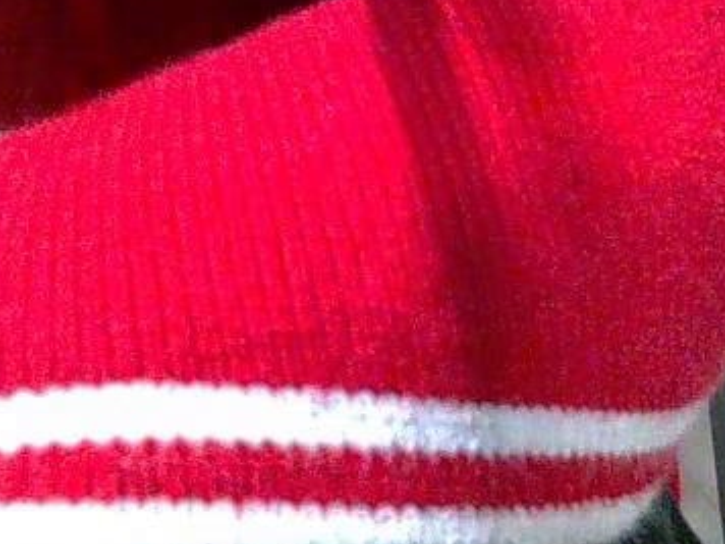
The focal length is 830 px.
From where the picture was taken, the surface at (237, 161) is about 5.3 cm away.
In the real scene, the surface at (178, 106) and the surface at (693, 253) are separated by 3.7 cm, point to point.
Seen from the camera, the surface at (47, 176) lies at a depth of 5.4 cm.
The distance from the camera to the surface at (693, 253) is 5.6 cm.
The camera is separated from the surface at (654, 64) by 5.7 cm.
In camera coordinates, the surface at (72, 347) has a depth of 5.0 cm.
